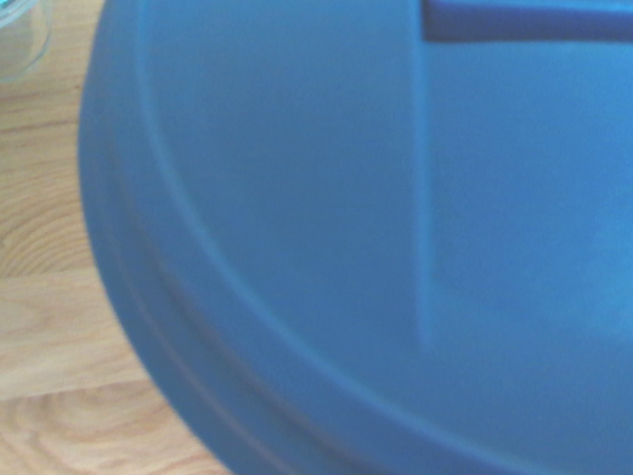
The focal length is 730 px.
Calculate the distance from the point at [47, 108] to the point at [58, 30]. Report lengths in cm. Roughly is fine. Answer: Approximately 4 centimetres
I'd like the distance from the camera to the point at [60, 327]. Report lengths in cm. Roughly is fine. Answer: Approximately 29 centimetres
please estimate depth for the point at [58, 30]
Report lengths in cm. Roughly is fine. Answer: Approximately 36 centimetres
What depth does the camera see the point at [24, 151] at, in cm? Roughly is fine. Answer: Approximately 33 centimetres
